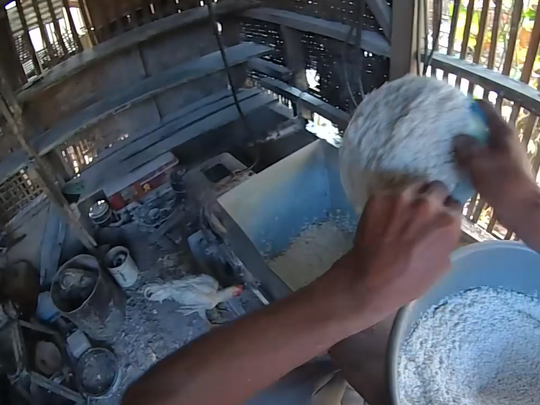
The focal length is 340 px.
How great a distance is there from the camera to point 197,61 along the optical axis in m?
1.73

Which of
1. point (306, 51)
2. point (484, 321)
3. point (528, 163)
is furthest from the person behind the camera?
point (306, 51)

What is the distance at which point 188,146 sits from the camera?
2526 millimetres

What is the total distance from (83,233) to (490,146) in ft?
5.73

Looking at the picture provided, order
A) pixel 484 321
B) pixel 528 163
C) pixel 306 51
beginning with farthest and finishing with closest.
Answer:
pixel 306 51 → pixel 484 321 → pixel 528 163

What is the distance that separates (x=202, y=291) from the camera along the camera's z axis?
1.32 metres

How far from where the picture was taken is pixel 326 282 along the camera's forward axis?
0.26 m

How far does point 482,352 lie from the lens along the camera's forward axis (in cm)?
45.0

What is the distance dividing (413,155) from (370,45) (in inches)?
35.79

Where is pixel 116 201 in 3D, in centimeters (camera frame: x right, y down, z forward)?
(-85.6, -1.6, 170.6)

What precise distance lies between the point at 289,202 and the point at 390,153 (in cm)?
29.1

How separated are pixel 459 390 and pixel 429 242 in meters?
0.37

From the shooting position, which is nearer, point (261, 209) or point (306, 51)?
point (261, 209)

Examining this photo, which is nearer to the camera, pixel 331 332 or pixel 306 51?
pixel 331 332

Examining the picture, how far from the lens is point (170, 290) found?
1.38 metres

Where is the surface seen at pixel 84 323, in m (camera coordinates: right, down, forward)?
(-0.927, 0.550, 1.363)

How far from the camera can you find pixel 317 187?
596 mm

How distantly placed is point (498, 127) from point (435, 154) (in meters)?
0.07

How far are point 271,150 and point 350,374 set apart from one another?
1127 mm

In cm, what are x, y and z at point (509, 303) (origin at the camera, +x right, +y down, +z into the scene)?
(42.8, 18.3, 47.0)

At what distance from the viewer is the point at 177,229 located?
6.548ft

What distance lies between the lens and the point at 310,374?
69.9 centimetres
